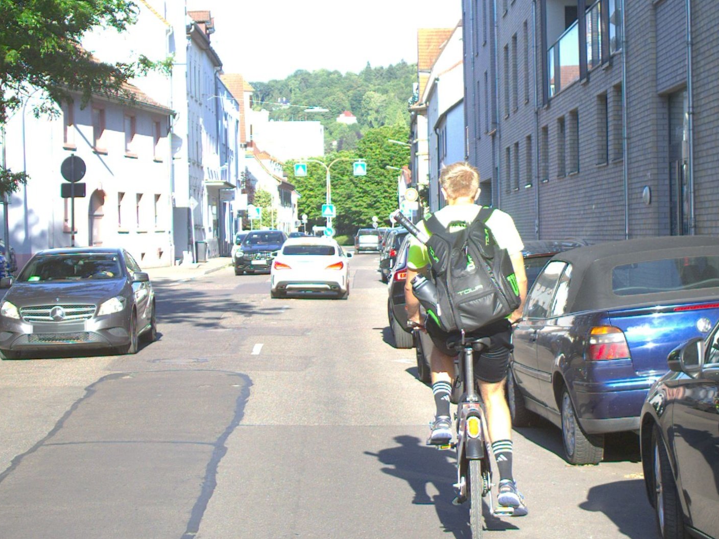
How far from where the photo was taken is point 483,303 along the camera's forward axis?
781 centimetres

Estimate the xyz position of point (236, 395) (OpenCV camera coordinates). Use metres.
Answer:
(-1.17, 1.19, 16.66)

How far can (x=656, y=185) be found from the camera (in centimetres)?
2681

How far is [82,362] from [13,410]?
5318 mm

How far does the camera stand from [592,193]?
3462cm

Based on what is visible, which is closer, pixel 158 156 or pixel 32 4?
pixel 32 4

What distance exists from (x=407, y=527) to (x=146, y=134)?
62.6m

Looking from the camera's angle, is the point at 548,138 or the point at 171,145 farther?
the point at 171,145

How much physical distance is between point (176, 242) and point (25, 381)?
55.3m

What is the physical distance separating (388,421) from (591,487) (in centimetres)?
410

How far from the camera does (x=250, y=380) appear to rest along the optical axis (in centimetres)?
1842

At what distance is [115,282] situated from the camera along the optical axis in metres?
22.9

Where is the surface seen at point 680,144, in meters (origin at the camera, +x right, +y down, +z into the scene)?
(4.70, -1.82, 25.75)

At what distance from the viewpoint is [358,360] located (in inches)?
844

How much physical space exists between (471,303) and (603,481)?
11.2 ft

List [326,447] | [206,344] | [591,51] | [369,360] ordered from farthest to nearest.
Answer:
1. [591,51]
2. [206,344]
3. [369,360]
4. [326,447]

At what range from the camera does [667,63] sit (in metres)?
25.8

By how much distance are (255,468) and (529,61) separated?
37.4 meters

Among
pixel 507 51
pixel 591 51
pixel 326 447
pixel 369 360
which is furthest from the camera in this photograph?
pixel 507 51

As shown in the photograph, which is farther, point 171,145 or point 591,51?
point 171,145

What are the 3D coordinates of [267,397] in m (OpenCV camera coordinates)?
(-0.87, 1.20, 16.56)

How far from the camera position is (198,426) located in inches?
551

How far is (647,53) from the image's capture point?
90.2ft
